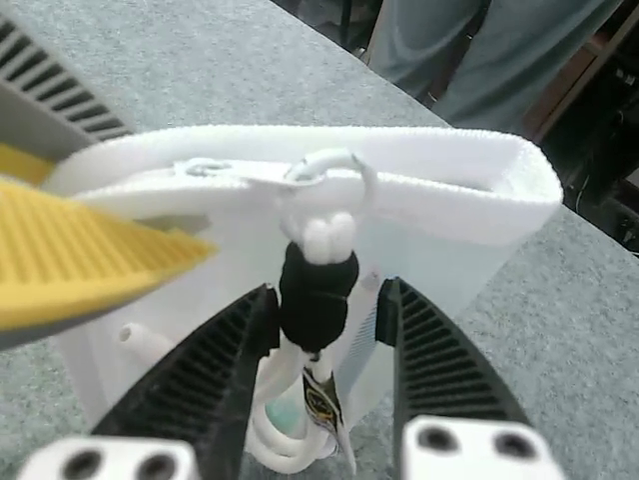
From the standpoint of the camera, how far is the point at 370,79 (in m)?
0.52

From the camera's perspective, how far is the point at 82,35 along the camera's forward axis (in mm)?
471

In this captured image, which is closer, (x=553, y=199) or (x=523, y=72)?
(x=553, y=199)

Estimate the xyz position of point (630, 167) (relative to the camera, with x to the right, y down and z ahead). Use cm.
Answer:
(91.6, -19.3, 130.7)

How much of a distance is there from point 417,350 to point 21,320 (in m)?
0.07

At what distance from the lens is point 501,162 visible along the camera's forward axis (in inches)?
5.12

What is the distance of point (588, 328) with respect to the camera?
1.242ft

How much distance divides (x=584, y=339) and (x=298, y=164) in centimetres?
37.0

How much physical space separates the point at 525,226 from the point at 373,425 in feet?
0.74

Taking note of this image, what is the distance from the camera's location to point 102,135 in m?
0.10

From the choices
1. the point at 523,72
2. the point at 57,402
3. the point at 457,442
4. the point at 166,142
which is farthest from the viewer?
the point at 523,72

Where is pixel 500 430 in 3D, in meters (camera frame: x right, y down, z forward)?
(0.032, 0.034, 0.078)

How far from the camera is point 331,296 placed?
0.11m

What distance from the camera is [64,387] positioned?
281 mm

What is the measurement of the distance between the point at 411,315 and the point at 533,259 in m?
0.34

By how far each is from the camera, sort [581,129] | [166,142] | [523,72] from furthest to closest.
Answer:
[581,129] > [523,72] > [166,142]

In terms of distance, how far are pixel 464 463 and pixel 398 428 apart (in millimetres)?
15

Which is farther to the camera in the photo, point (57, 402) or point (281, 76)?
point (281, 76)

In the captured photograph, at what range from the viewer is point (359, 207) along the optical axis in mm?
105

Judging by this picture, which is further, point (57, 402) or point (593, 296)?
point (593, 296)

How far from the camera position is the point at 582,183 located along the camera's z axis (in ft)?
4.72

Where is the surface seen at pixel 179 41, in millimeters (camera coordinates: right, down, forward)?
(-145, -210, 494)
